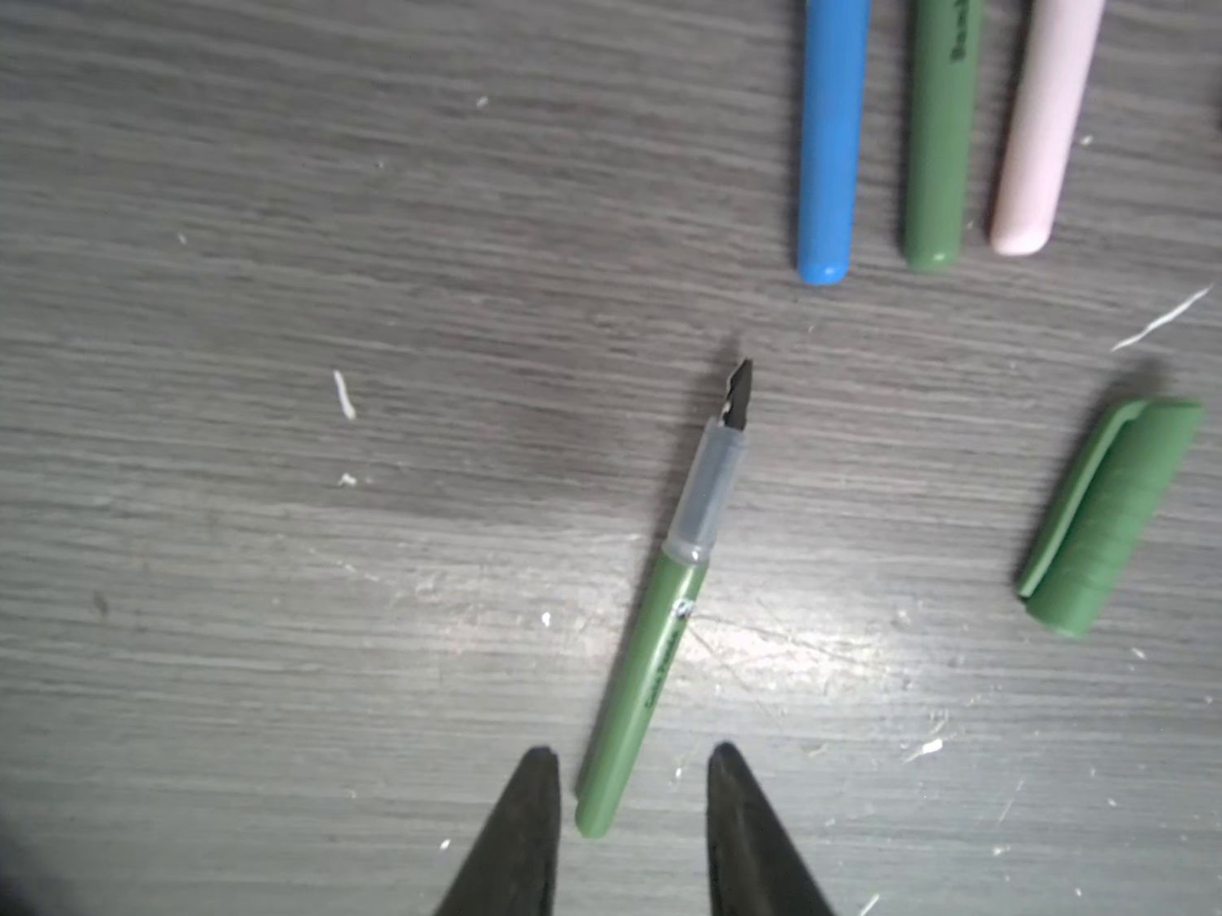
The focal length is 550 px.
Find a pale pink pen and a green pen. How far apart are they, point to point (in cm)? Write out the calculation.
Pale pink pen: at (1062, 35), depth ~ 10.2 cm
Green pen: at (707, 488), depth ~ 12.3 cm
Offset in the image plane ~ 10.2 cm
Depth offset = 12.3 - 10.2 = 2.1 cm
Distance = sqrt(offset in the image plane**2 + depth offset**2) = sqrt(10.2**2 + 2.1**2) = 10.4 cm
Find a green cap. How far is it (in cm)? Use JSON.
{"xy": [1127, 464], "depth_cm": 12.8}
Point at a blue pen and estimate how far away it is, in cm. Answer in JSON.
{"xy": [838, 35], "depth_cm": 10.0}
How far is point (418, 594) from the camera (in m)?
0.13
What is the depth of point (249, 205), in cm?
10.8
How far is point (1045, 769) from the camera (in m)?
0.16
